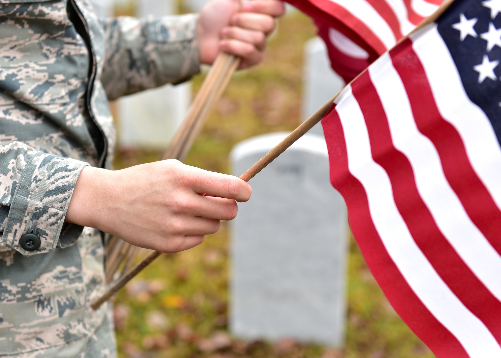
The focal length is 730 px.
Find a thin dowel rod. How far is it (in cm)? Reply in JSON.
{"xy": [244, 177], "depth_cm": 53.1}
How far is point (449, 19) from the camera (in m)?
0.55
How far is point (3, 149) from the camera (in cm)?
50.3
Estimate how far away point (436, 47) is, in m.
0.56
